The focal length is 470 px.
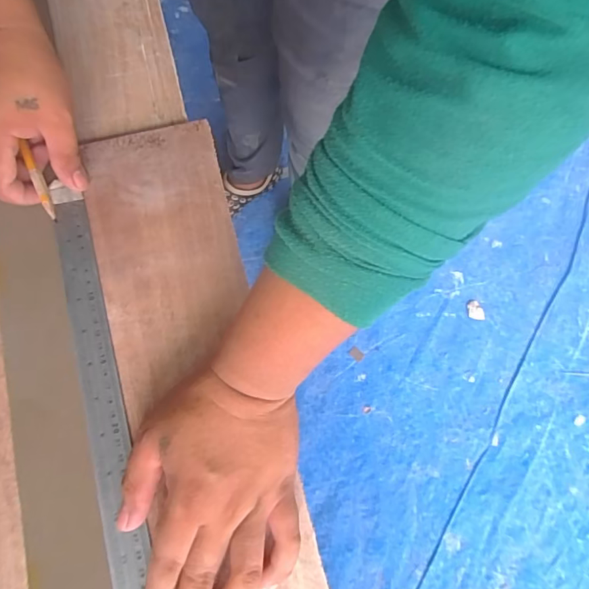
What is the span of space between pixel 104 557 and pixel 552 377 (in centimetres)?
97.9

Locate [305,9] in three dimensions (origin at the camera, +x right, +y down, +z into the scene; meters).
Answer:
(0.009, -0.297, 0.466)

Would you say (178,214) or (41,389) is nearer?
(41,389)

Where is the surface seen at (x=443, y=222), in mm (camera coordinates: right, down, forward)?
(67, -35, 224)

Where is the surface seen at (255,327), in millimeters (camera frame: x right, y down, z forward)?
(-25, 18, 277)

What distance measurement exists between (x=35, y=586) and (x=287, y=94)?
1.817 feet

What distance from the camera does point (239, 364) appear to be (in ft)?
0.937

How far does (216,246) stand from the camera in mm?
377

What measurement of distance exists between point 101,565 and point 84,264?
0.210 m

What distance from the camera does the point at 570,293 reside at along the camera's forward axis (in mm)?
1107

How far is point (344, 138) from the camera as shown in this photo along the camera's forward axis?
22.7 centimetres

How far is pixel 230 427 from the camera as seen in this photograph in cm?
29.2

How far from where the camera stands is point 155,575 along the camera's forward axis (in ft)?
0.934

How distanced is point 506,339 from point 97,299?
0.927 m

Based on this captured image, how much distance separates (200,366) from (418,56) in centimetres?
24.9

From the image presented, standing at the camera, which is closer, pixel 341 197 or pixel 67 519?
pixel 341 197

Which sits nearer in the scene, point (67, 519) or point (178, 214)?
point (67, 519)

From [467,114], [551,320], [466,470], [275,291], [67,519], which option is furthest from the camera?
[551,320]

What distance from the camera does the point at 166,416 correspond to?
297 mm

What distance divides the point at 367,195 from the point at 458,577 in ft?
3.050

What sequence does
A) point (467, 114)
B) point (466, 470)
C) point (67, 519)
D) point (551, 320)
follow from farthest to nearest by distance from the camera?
1. point (551, 320)
2. point (466, 470)
3. point (67, 519)
4. point (467, 114)

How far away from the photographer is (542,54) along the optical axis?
174mm

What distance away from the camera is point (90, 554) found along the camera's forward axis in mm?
311
